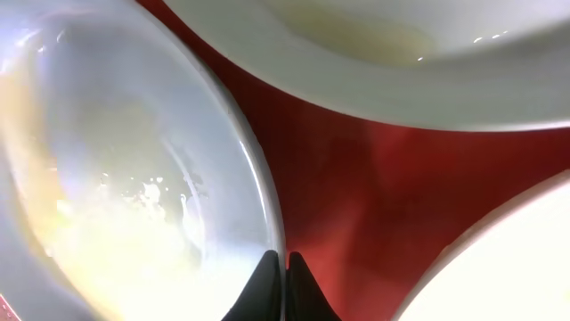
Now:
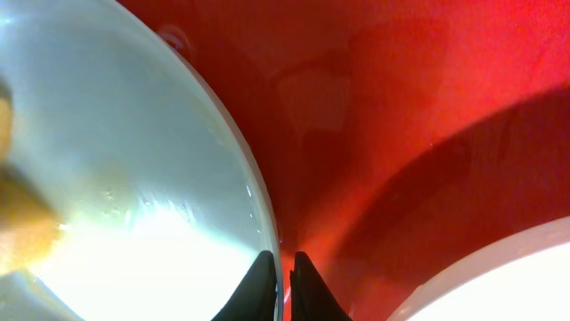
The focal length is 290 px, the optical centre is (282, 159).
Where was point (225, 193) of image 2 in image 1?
[221, 156]
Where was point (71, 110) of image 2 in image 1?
[79, 81]
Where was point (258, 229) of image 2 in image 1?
[254, 193]
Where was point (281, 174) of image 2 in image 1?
[276, 132]
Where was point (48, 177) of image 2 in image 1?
[58, 151]
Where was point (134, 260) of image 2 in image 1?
[135, 233]
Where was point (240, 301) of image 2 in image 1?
on the gripper
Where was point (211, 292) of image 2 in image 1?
[209, 263]
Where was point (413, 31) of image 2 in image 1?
out of view
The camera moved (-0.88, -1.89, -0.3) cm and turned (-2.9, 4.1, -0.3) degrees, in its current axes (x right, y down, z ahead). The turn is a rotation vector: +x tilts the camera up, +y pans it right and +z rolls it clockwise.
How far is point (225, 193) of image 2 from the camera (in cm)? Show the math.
Match in image 1: (221, 156)
Lens distortion: small
Without the rotation = (221, 156) rotated by (2.9, -4.1, 0.3) degrees = (199, 141)
Parallax in y = 141 - 193 = -52 px
Pixels from centre = 141 - 159 = -18 px
Depth = (focal length × move down - pixels from centre × move ahead) / parallax = (290 × (-1.89) - (-18) × (-0.3)) / (-52) = (-548.1 - 5.4) / (-52) = -553.5 / (-52) = 10.6 cm
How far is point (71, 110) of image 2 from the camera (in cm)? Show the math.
Match in image 1: (79, 81)
Lens distortion: small
Without the rotation = (79, 81) rotated by (2.9, -4.1, 0.3) degrees = (43, 59)
Parallax in y = 59 - 110 = -51 px
Pixels from centre = 59 - 159 = -100 px
Depth = (focal length × move down - pixels from centre × move ahead) / parallax = (290 × (-1.89) - (-100) × (-0.3)) / (-51) = (-548.1 - 30) / (-51) = -578.1 / (-51) = 11.3 cm
